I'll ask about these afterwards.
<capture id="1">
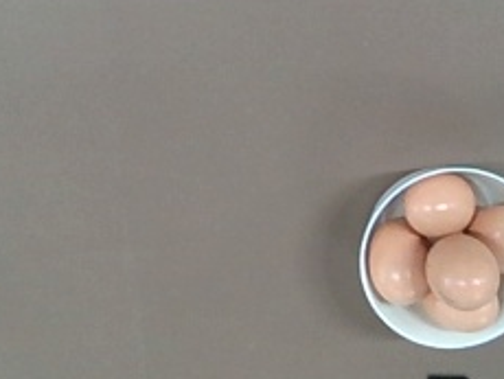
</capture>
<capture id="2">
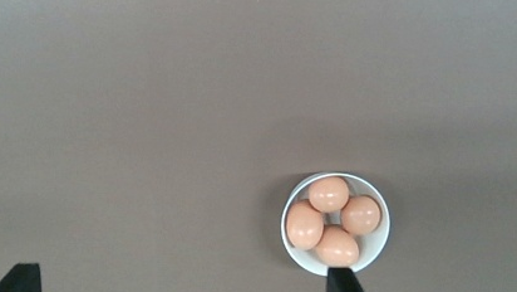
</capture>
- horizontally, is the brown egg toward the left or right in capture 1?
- Right.
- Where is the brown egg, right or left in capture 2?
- Right.
